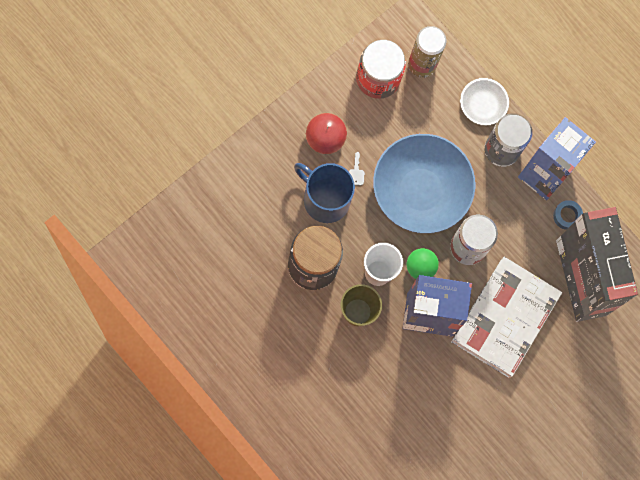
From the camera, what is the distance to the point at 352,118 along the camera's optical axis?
108.66 inches

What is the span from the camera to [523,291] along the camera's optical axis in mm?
2680

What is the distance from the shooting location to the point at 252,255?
269.5cm

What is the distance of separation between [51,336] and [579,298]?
1.429 meters

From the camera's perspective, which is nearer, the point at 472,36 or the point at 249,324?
the point at 249,324

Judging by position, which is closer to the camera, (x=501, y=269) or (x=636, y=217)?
(x=501, y=269)

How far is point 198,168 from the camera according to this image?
2723 mm

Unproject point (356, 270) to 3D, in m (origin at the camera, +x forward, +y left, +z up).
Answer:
(2.700, -0.065, -0.054)

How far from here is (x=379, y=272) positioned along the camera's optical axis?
8.850ft

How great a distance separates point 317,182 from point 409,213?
17.4cm

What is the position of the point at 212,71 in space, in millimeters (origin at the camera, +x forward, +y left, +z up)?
(3734, 265, 415)

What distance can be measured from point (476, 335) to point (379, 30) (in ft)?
1.952

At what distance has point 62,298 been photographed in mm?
3592

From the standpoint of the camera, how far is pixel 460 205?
2.707 m

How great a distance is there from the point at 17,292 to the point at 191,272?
3.386ft

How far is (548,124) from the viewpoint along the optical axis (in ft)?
12.320

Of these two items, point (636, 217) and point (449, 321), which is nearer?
point (449, 321)
